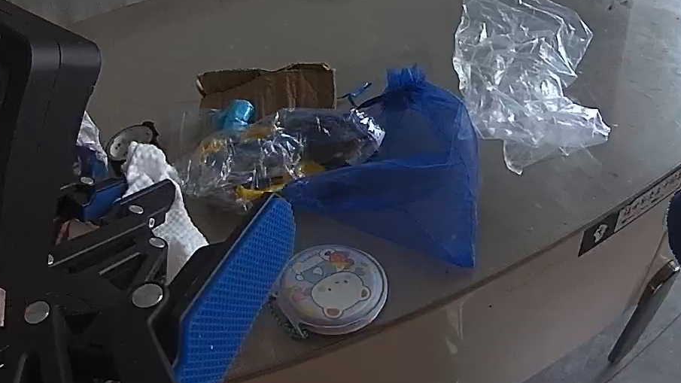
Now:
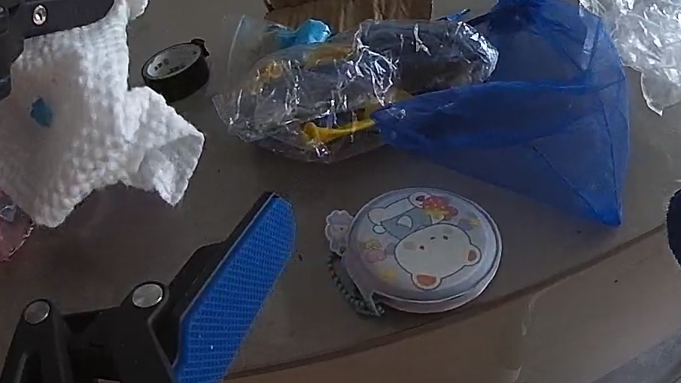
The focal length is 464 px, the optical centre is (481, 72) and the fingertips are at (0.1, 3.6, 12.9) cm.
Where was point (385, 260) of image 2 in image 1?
[305, 299]
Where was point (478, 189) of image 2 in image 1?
[368, 242]
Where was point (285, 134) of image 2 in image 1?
[221, 193]
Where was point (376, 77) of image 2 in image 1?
[287, 153]
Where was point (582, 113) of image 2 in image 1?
[442, 183]
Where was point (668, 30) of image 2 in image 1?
[530, 100]
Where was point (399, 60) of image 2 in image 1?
[306, 140]
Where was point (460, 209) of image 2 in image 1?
[356, 260]
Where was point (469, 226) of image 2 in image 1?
[362, 272]
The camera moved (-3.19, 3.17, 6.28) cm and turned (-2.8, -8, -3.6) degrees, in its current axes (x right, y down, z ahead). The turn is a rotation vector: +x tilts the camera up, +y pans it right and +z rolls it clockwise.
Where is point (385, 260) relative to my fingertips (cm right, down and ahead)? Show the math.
In image 1: (305, 299)
Lens distortion: too large to triangulate
Estimated depth ≈ 15.0 cm
Right of the camera ≈ -3.3 cm
Down from the camera ≈ 6.6 cm
From the fingertips = (right, down, depth) − fingertips = (-3.3, 6.6, 15.0) − (0.1, 3.6, 12.9) = (-3.4, 3.0, 2.1) cm
If I closed now, would that point be between the fingertips? no
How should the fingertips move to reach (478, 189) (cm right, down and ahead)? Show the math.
In image 1: (368, 242)
Lens distortion: too large to triangulate
Estimated depth ≈ 19.7 cm
Right of the camera = (x − centre x) × depth ÷ focal length = (478 − 481) × 19.7 ÷ 464 = -0.1 cm
Down from the camera = (y − centre y) × depth ÷ focal length = (189 − 72) × 19.7 ÷ 464 = 5.0 cm
From the fingertips = (right, down, depth) − fingertips = (-0.1, 5.0, 19.7) − (0.1, 3.6, 12.9) = (-0.2, 1.4, 6.8) cm
If I closed now, would that point be between the fingertips? no
